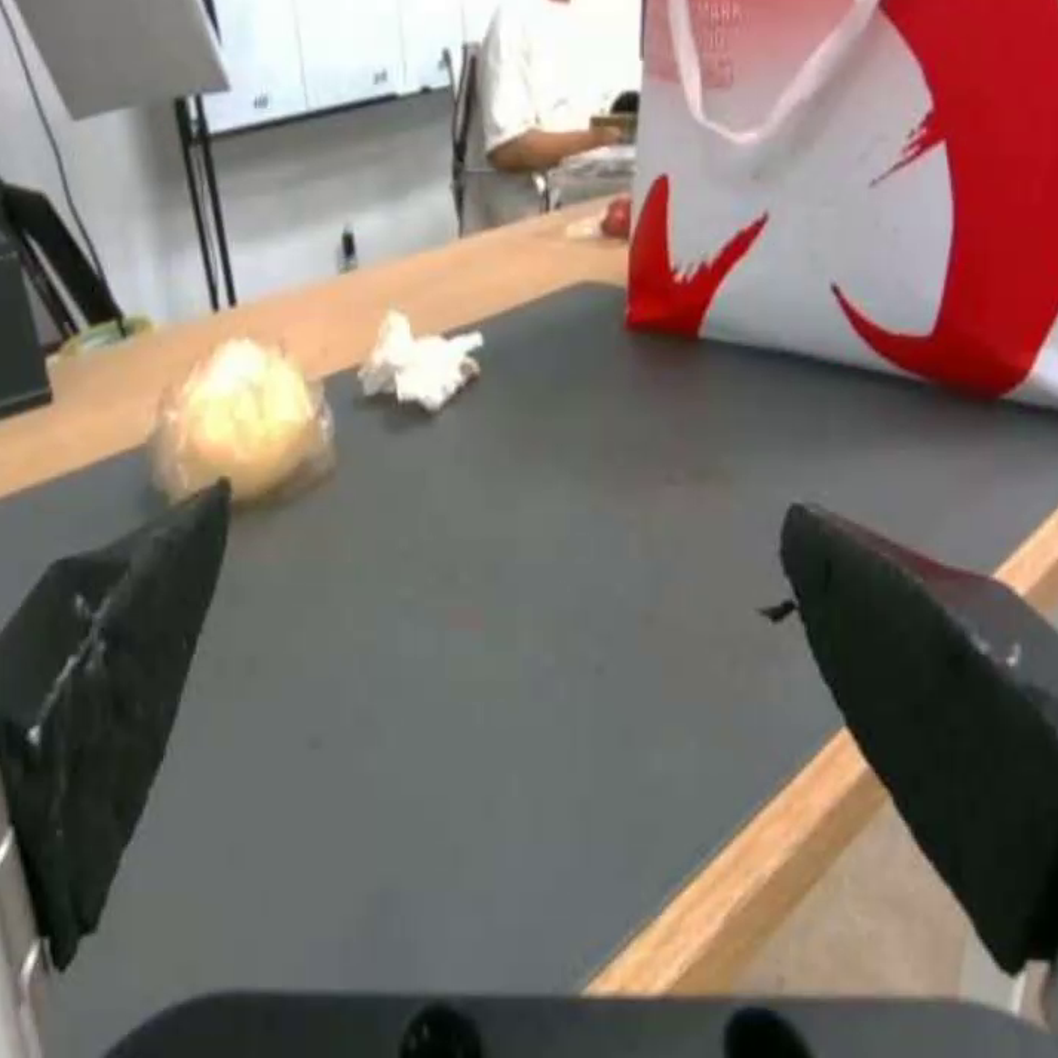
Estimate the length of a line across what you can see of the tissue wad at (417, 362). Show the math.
Physical size ≈ 6.5 cm
Edges: (372, 351), (472, 377)
Apparent size = √((472 - 372)² + (377 - 351)²) = 103 px
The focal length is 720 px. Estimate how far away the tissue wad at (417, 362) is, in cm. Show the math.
Distance from the camera = focal length × physical size / apparent size = 720 × 6.5 / 103 = 45.4 cm
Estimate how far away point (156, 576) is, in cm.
10.1
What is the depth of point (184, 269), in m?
2.823
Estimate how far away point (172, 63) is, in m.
1.603
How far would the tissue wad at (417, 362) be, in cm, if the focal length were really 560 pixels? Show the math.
Distance from the camera = focal length × physical size / apparent size = 560 × 6.5 / 103 = 35.3 cm
